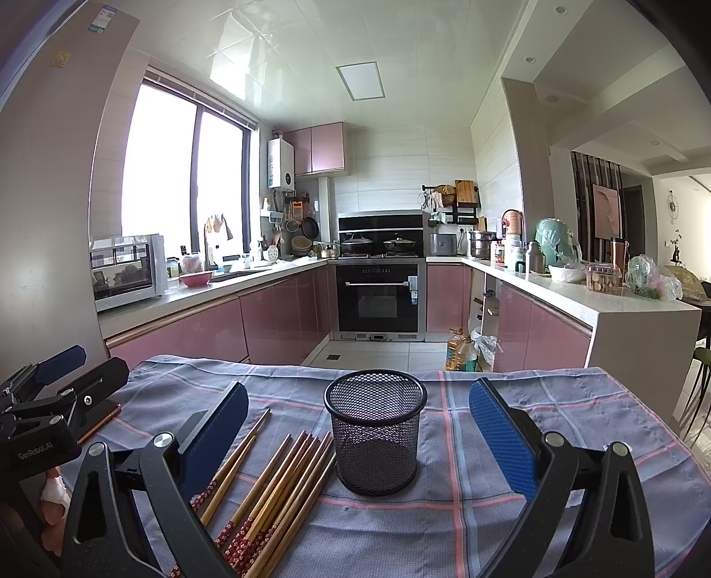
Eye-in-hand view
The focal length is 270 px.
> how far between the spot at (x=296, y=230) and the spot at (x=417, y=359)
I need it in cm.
roughly 185 cm
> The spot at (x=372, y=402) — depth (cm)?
The camera is 25 cm from the spot at (x=372, y=402).
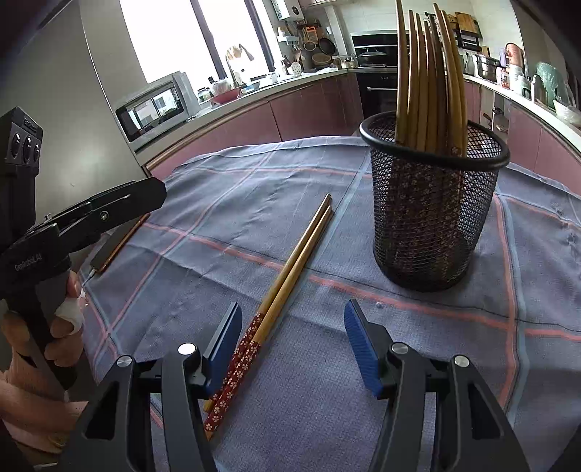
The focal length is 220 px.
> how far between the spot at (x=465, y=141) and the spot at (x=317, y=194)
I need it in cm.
roughly 16 cm
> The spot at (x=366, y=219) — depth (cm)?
The camera is 19 cm from the spot at (x=366, y=219).
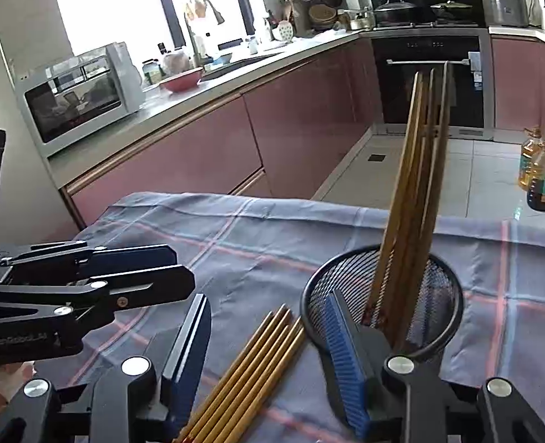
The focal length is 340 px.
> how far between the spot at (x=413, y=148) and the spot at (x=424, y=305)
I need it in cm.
roughly 9 cm
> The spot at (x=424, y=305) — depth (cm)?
The camera is 18 cm from the spot at (x=424, y=305).
